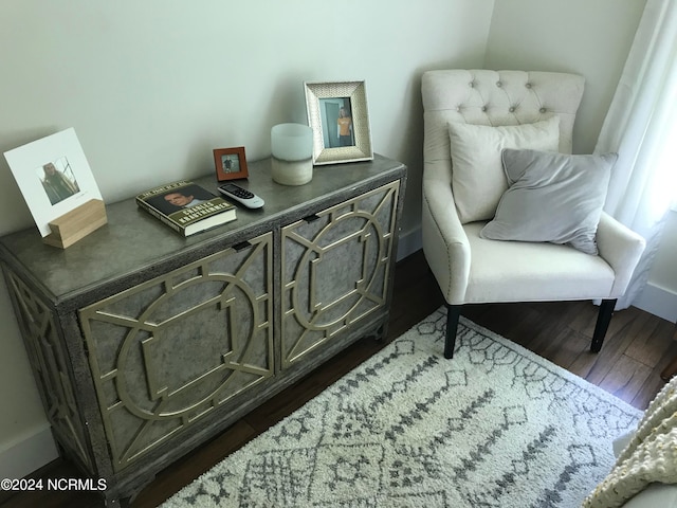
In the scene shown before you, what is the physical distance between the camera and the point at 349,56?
6.62 feet

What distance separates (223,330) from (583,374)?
1429mm

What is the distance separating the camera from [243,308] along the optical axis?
157 centimetres

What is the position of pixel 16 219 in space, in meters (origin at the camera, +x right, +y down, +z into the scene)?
(-0.81, -0.09, 1.36)

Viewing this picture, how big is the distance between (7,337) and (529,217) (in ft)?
5.83

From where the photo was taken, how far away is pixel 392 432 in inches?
70.6

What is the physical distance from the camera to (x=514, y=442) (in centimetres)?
179

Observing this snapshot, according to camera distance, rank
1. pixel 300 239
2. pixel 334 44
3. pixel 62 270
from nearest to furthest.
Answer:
pixel 62 270
pixel 300 239
pixel 334 44

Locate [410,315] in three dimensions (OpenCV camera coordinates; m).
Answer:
(0.32, 0.27, 2.38)

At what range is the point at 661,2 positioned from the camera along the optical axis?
204 centimetres

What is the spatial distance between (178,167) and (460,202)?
1.15 metres

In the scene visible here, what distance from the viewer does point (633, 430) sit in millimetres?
1849

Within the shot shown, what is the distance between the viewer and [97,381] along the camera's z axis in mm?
1286

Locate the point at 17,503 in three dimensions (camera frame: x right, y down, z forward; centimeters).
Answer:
(-91, 70, 154)

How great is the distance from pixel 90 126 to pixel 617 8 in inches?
81.9

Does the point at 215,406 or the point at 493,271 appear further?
the point at 493,271

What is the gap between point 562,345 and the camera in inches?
89.5

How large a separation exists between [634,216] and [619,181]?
0.17m

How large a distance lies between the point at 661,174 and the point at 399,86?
3.73ft

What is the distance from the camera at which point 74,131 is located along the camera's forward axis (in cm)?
135

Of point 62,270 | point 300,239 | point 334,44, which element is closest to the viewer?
point 62,270

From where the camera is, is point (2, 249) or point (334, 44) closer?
point (2, 249)

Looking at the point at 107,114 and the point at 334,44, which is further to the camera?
the point at 334,44
